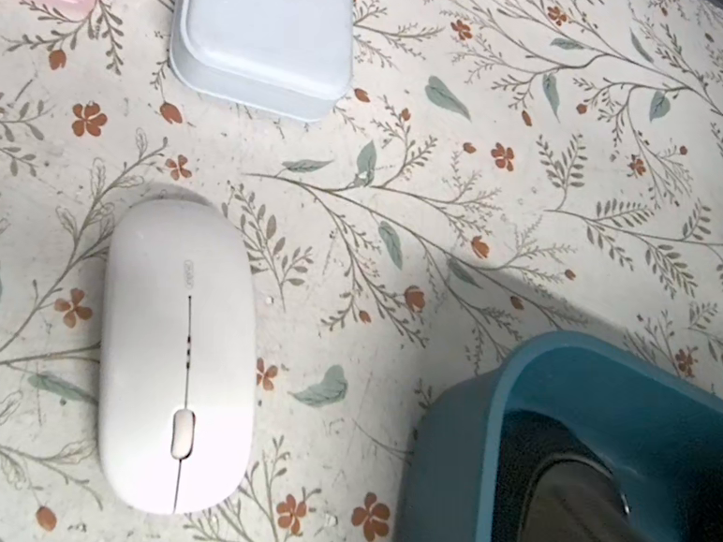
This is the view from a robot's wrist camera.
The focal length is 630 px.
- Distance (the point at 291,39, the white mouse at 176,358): 15.1 cm
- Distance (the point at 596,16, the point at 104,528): 43.6 cm
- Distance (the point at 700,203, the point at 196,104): 33.9 cm
